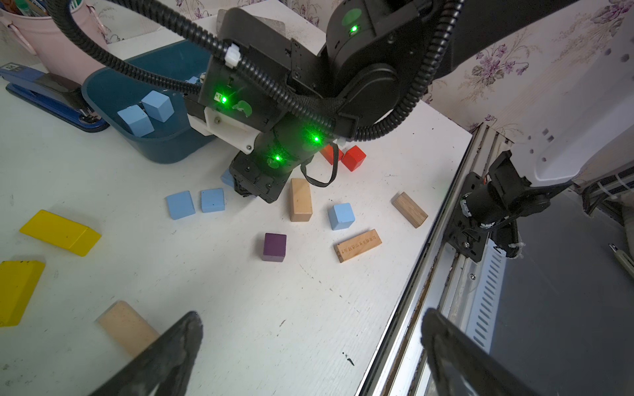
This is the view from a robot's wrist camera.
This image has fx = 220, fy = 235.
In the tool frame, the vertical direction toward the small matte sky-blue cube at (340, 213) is down.
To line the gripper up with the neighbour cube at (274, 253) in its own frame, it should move 52 millimeters to the left and 111 millimeters down.
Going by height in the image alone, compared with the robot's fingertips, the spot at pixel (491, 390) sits lower.
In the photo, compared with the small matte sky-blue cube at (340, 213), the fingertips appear lower.
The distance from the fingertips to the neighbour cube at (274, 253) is 209 millimeters.
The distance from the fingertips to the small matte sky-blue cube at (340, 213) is 256 millimeters.
